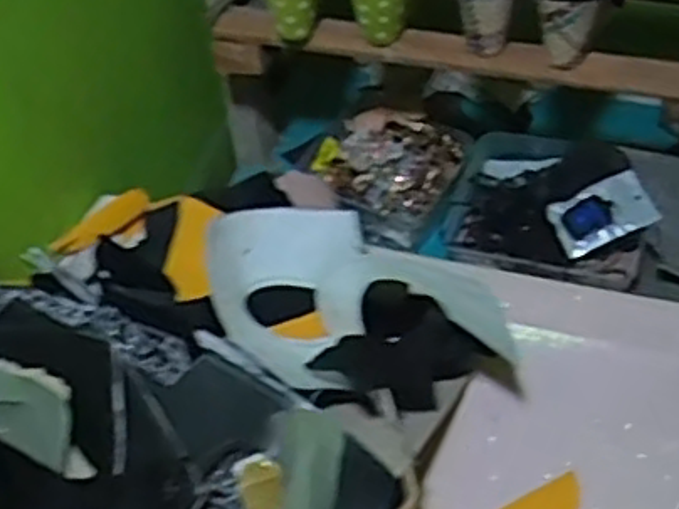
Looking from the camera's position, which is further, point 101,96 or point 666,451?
point 101,96

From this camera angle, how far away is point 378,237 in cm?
100.7

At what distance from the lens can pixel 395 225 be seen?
39.54 inches

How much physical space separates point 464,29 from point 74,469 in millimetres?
494

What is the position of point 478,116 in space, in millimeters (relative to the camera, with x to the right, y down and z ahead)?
(176, -175, 1190)

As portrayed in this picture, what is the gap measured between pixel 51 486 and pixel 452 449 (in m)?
0.283

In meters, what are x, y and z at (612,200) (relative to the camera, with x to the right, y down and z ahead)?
(0.275, -0.054, 0.937)

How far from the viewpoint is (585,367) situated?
749mm

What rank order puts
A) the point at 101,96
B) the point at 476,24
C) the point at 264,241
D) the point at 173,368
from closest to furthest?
the point at 173,368, the point at 264,241, the point at 476,24, the point at 101,96

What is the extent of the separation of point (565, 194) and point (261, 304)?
0.397 metres

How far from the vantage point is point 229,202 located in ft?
2.472

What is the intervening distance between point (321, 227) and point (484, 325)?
0.151 meters

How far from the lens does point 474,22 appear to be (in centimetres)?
82.6

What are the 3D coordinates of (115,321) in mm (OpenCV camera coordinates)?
(-153, 46, 657)

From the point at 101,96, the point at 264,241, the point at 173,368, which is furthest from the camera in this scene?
the point at 101,96

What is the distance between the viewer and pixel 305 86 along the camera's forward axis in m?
1.228

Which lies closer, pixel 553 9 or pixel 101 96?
pixel 553 9

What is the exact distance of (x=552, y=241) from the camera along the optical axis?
94.6 cm

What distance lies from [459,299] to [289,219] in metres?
0.142

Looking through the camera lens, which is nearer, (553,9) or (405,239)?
(553,9)

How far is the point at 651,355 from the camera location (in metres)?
0.750

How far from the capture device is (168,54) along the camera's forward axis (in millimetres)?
1058

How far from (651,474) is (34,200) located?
574 millimetres
